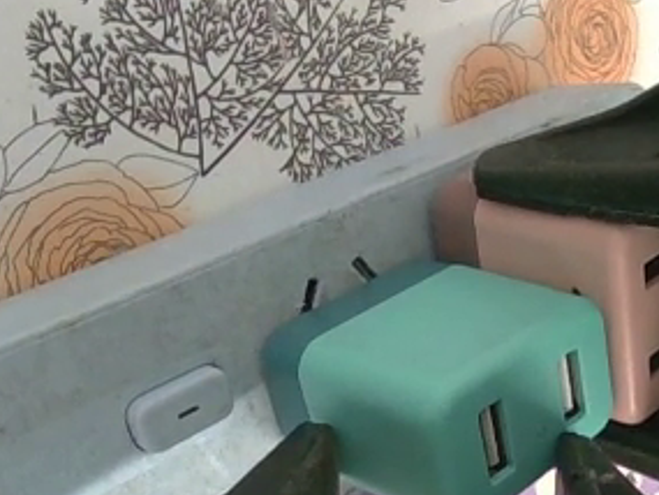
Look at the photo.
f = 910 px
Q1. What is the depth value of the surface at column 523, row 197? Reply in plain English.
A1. Relative to the camera, the surface at column 523, row 197 sits at a depth of 6.0 in.

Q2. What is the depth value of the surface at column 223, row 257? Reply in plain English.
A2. Relative to the camera, the surface at column 223, row 257 sits at a depth of 6.1 in.

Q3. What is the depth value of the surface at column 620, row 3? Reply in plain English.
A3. Relative to the camera, the surface at column 620, row 3 sits at a depth of 9.8 in.

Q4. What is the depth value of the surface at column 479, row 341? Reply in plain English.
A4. Relative to the camera, the surface at column 479, row 341 sits at a depth of 5.3 in.

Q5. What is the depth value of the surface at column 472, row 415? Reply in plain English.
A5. Relative to the camera, the surface at column 472, row 415 sits at a depth of 5.0 in.

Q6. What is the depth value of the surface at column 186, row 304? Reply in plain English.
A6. Relative to the camera, the surface at column 186, row 304 sits at a depth of 5.9 in.

